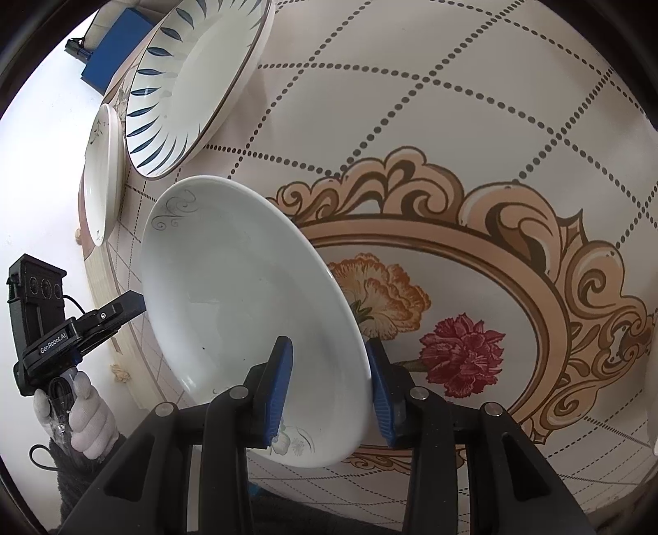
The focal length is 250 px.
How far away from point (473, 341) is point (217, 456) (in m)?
0.11

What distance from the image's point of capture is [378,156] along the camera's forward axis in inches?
3.98

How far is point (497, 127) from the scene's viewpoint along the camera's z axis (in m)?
0.07

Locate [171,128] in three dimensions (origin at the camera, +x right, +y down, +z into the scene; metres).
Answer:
(-0.130, -0.126, 0.155)

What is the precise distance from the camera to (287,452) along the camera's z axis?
0.14m

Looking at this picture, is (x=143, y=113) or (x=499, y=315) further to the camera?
(x=143, y=113)

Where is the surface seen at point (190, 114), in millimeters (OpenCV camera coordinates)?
(-105, -127, 143)

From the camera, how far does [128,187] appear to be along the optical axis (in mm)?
225

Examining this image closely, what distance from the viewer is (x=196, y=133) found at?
0.466 ft

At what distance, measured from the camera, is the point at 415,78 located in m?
0.08

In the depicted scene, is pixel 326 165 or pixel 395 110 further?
pixel 326 165

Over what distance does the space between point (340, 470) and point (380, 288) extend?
0.18 m

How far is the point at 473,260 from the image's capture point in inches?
3.74

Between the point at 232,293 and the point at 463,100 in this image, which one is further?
the point at 232,293

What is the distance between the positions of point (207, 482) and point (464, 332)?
0.376 ft

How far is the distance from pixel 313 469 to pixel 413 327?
0.20 metres

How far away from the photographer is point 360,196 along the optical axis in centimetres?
11.0
